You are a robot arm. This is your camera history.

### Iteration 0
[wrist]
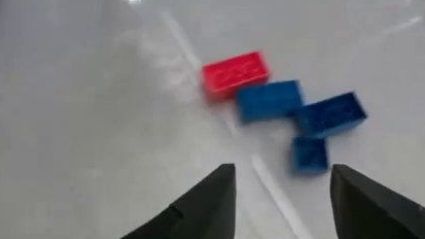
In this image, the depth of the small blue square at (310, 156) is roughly 11.6 in.
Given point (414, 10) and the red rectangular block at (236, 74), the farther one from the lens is point (414, 10).
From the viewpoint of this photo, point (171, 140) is 12.9 in away.

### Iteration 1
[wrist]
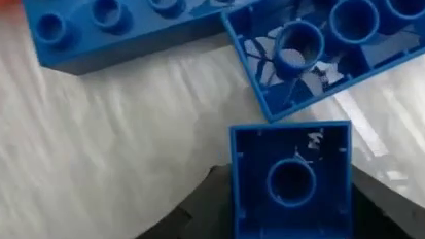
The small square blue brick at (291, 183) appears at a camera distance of 3.4 in.
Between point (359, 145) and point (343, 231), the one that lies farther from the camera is point (359, 145).
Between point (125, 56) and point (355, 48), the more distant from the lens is point (125, 56).

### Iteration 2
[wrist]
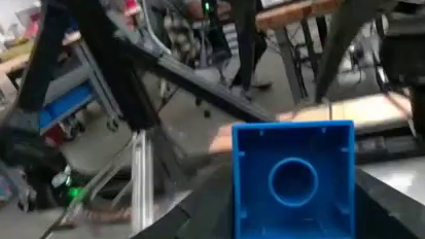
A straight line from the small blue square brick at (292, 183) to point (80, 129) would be 94.5 in long.
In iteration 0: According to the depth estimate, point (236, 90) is 13.0 in from the camera.
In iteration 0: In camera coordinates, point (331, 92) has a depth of 13.9 in.
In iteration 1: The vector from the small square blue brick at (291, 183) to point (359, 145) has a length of 1.3 in.
